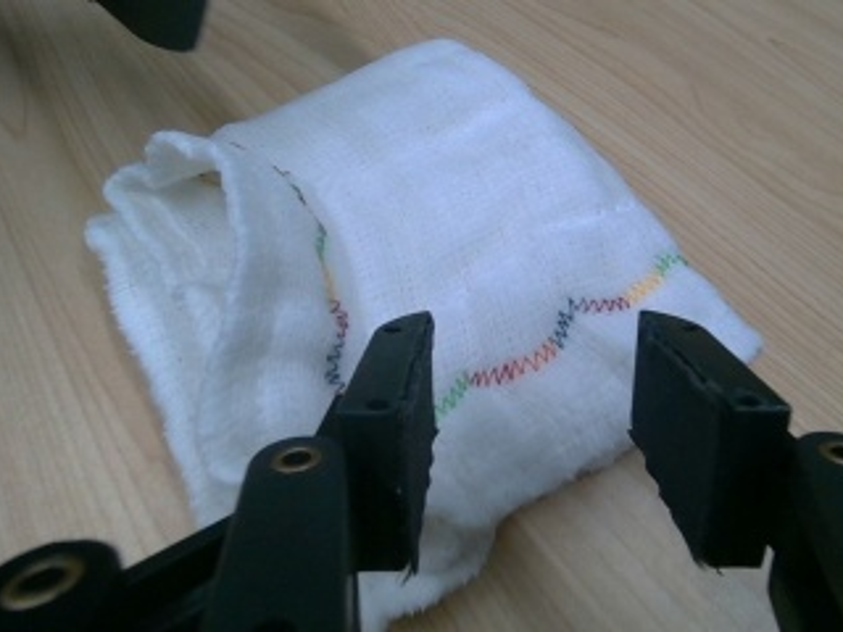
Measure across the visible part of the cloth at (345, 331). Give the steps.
Actual size ≈ 13.4 cm
Endpoints: (180, 462), (583, 143)
Apparent size = √((583 − 180)² + (462 − 143)²) = 514 px
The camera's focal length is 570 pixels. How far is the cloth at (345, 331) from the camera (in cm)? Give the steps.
Distance = focal length × actual size / apparent size = 570 × 13.4 / 514 = 14.9 cm
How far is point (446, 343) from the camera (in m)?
0.135
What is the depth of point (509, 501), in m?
0.128
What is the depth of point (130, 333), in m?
0.151
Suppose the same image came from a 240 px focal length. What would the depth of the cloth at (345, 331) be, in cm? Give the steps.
Distance = focal length × actual size / apparent size = 240 × 13.4 / 514 = 6.3 cm
